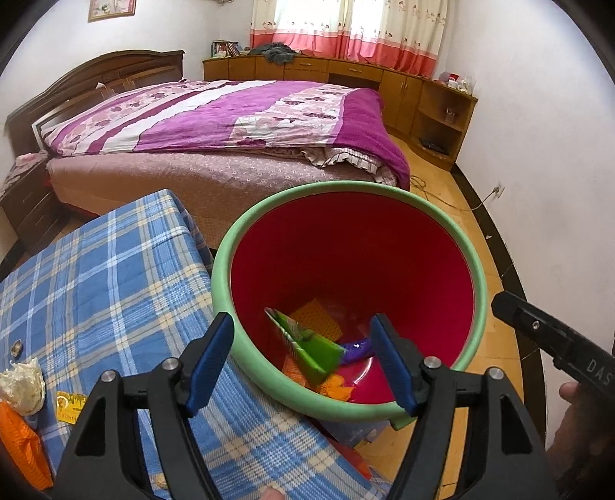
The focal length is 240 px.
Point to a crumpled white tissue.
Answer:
(21, 384)

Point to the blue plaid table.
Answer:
[96, 277]

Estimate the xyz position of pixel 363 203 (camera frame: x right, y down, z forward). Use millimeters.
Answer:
(71, -62, 275)

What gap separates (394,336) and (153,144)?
876 mm

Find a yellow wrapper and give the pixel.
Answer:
[71, 402]

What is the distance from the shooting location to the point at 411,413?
5.9 cm

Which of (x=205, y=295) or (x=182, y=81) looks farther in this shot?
(x=182, y=81)

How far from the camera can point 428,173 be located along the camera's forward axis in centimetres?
174.8

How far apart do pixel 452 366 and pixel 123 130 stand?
1.29 m

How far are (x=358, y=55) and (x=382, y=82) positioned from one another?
551 mm

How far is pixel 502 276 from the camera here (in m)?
0.98

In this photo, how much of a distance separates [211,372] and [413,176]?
6.252 ft

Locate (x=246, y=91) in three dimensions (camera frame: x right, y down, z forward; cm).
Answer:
(-36.5, -100.9, 118.2)

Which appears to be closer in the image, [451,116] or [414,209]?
[414,209]

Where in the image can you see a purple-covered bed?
[230, 114]

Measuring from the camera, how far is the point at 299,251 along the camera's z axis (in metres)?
0.31

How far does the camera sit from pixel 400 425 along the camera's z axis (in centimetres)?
12.3

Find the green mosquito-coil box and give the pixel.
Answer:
[313,351]

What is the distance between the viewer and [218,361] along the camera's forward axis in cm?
8.4

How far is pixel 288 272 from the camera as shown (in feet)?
1.06

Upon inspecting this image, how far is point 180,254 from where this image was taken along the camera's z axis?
0.21 m

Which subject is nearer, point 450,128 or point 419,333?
point 419,333
